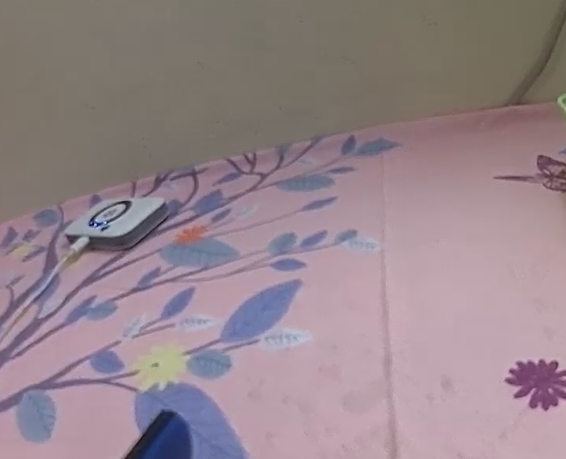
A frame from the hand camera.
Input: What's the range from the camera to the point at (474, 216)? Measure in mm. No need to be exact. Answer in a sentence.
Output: The z-distance from the camera to the point at (474, 216) is 278 mm.
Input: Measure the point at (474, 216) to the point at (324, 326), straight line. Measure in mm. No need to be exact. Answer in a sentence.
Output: Measured in 3D, the distance from the point at (474, 216) to the point at (324, 326) is 123 mm.
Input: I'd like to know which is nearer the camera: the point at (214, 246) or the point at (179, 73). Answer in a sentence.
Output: Comparing the point at (214, 246) with the point at (179, 73), the nearer to the camera is the point at (214, 246).
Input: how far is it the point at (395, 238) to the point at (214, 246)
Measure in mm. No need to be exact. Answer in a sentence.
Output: The actual distance between the point at (395, 238) and the point at (214, 246) is close to 122 mm.
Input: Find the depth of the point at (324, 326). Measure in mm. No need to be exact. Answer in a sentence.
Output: The z-distance from the camera to the point at (324, 326) is 224 mm.
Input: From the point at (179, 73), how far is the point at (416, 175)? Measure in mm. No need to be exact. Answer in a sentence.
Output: In the real scene, the point at (179, 73) and the point at (416, 175) are separated by 236 mm, point to point.
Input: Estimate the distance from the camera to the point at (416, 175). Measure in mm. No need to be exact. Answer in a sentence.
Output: The camera is separated from the point at (416, 175) by 349 mm.
